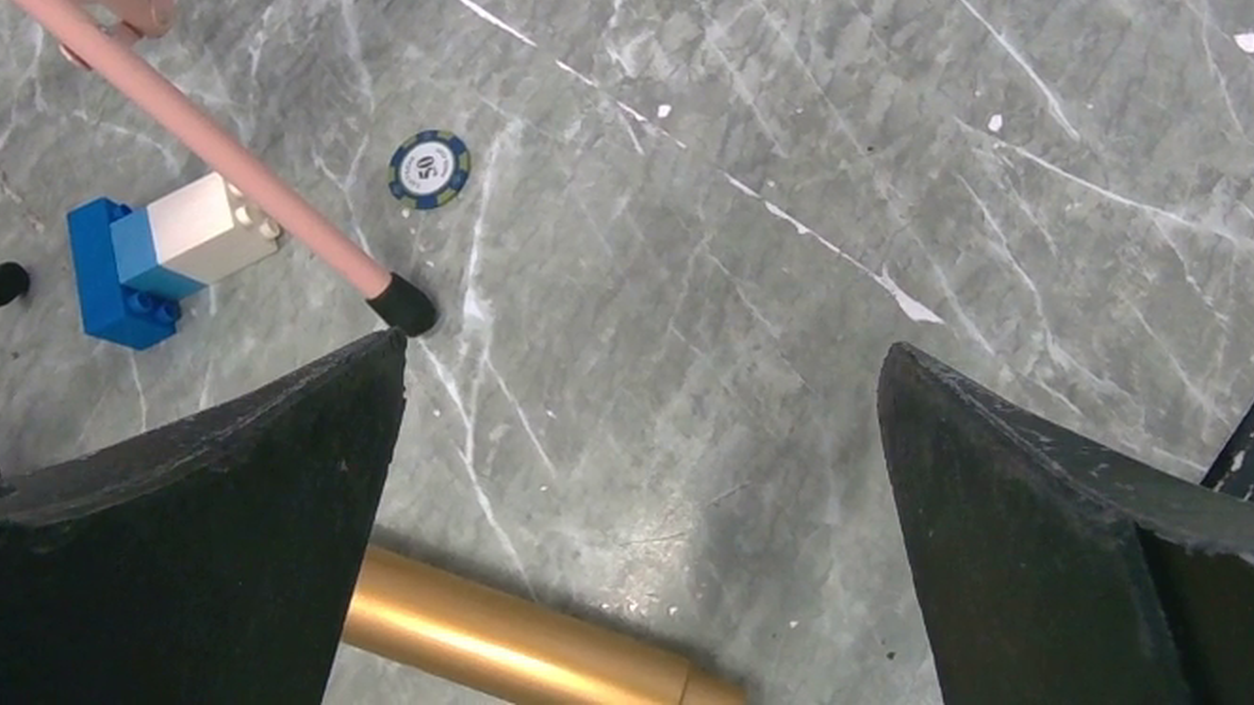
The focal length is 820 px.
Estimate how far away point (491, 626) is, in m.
0.285
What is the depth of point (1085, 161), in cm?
32.8
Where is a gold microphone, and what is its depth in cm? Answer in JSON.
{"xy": [517, 647], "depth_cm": 28.1}
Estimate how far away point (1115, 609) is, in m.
0.069
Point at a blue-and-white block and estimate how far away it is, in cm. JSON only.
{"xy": [166, 253], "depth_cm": 35.5}
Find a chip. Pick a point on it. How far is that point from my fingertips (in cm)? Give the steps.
Where the fingertips would meet: pixel (639, 353), depth: about 14.9 cm
Chip: pixel (430, 170), depth: about 37.9 cm
Forward = object depth - fingertip depth = 37.9 - 14.9 = 23.0 cm
Right of the fingertips: about -10.7 cm
Down from the fingertips: about -5.8 cm
Total distance = sqrt(forward^2 + right^2 + down^2) = sqrt(23.0^2 + (-10.7)^2 + (-5.8)^2) = 26.0 cm
